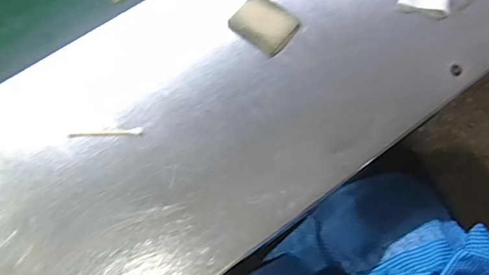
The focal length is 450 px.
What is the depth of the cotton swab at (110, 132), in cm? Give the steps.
Opposite edges: (67, 135), (144, 131)
True span ~ 7.1 cm
Span in the image = sqrt((144 - 67)**2 + (135 - 131)**2) = 77 px
Depth = focal length * true span / span in the image = 450 * 7.1 / 77 = 41.5 cm
